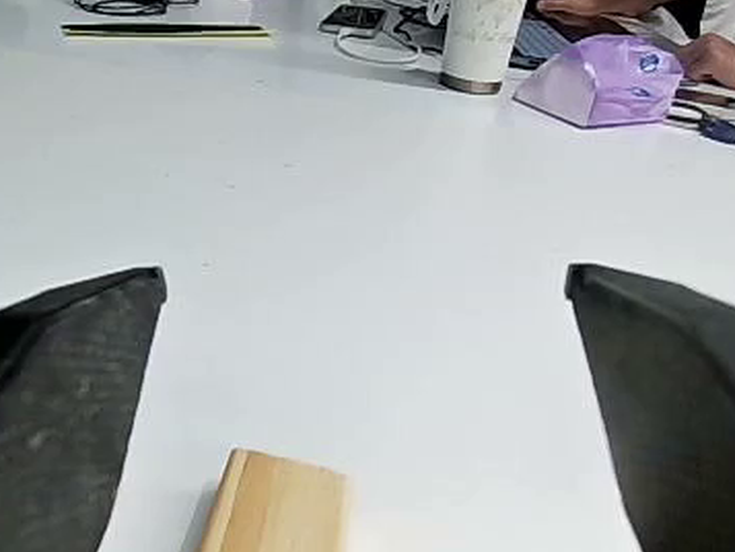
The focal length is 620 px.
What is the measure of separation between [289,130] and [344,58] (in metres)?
0.230

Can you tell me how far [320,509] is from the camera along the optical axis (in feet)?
0.499

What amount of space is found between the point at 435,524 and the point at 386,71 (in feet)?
1.676

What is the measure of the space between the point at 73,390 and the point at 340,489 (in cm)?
9.5

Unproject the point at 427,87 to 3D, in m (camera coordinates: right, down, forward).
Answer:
(0.057, -0.180, 0.586)

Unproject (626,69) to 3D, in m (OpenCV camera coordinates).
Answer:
(0.228, -0.182, 0.533)

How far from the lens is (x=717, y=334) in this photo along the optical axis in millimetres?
66

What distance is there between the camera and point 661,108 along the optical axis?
557 mm

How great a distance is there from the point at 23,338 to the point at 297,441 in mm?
147

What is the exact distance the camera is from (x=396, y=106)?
1.724 ft

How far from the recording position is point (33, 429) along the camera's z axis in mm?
68

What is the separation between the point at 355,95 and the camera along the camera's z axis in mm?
532

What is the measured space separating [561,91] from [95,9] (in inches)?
19.22

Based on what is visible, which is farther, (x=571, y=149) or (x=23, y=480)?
(x=571, y=149)

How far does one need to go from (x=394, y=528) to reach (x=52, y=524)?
131mm

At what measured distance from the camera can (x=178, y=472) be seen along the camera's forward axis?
194mm

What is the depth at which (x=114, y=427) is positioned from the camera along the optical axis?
3.40 inches

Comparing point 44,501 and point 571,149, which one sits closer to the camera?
point 44,501

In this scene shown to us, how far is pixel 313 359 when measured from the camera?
0.793 feet

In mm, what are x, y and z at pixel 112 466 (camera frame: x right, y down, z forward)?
(-33, 25, 85)
